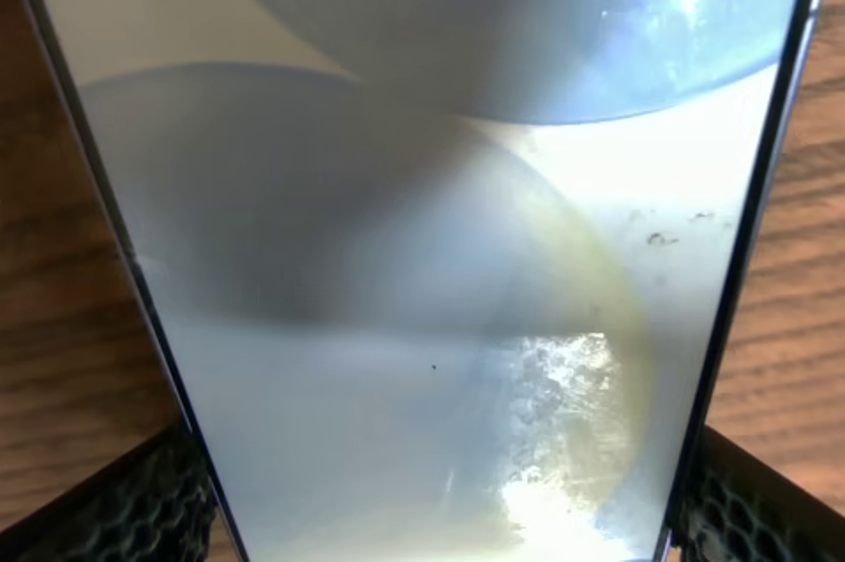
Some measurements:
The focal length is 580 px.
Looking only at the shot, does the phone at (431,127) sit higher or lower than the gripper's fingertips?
In the shot, the phone at (431,127) appears higher than the gripper's fingertips.
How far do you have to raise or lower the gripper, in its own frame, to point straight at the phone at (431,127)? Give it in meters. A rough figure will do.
Moving 0.06 m up aligns it.
